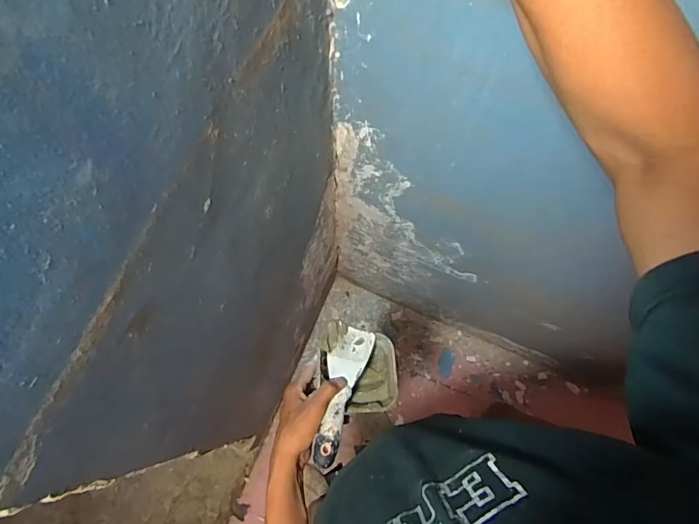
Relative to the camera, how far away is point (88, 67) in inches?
8.21

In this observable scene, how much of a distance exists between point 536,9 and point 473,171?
0.392 meters

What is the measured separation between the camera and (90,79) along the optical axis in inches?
8.35

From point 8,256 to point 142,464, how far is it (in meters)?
0.351

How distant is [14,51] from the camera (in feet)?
0.561

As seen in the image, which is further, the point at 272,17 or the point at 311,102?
the point at 311,102

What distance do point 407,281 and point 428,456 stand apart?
33.68 inches

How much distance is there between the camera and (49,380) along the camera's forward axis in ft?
0.873

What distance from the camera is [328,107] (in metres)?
0.636

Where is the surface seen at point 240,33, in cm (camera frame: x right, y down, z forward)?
(-8.3, -17.4, 32.6)

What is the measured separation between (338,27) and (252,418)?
783 millimetres

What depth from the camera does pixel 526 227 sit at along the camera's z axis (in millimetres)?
758

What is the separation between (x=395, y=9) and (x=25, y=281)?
1.406 feet

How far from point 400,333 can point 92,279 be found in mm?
1285

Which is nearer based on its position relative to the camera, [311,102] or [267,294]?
[311,102]

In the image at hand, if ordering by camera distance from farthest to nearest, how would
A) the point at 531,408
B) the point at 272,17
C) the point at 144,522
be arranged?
the point at 531,408
the point at 144,522
the point at 272,17

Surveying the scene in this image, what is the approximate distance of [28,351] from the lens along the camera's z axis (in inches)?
9.45

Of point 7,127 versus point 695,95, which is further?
point 695,95

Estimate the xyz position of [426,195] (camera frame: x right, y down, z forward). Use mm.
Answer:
(135, -118, 769)

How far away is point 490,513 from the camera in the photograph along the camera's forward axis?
0.290 meters

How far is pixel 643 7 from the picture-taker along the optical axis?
0.827ft

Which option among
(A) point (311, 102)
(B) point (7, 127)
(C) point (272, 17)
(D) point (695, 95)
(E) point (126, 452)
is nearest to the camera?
(B) point (7, 127)

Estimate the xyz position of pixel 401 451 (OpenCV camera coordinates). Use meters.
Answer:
(0.053, 0.191, 0.439)
